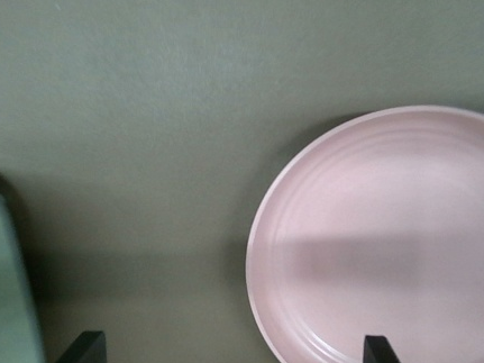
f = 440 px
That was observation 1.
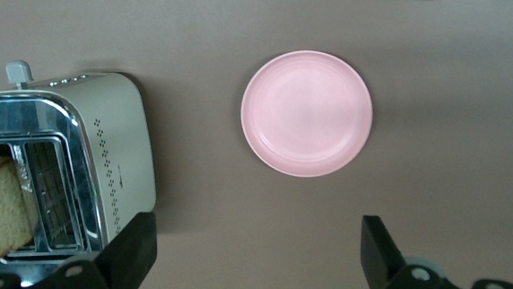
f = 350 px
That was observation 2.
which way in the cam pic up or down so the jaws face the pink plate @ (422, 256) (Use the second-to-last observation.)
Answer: up
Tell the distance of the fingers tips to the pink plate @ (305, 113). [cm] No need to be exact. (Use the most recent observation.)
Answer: 40 centimeters
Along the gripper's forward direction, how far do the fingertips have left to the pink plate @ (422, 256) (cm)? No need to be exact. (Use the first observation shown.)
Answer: 12 centimeters
